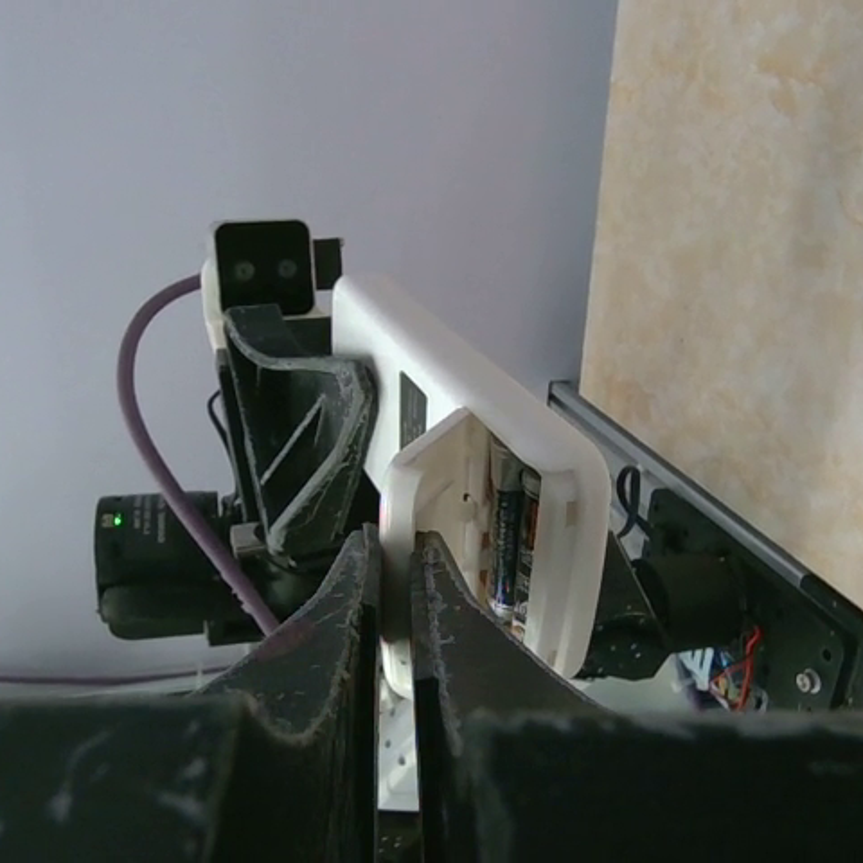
What is the forward (approach-axis) distance from the jaw tips to the battery at (504, 462)? Report lengths in m. Just the number. 0.011
Need the left-right offset of the battery at (504, 462) wrt the fingertips. Report lengths in m. right: 0.019
